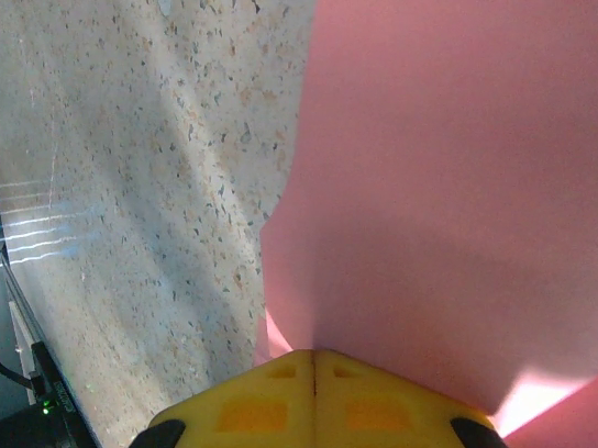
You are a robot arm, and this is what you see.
What's the depth of the spot at pixel (388, 172) in this frame, in cm? Digits only.
=> 7.1
camera to the spot at pixel (144, 298) longer than camera to the spot at pixel (349, 259)?
=> yep
What's the 3D distance the spot at pixel (97, 43) to the spot at pixel (286, 298), in cm? Digits only.
=> 12.9
Can you estimate how far the spot at pixel (509, 429) is from the spot at pixel (349, 259), in cm? Digits only.
=> 3.7
The spot at pixel (286, 298) — depth, in cm? Digits only.
=> 9.9
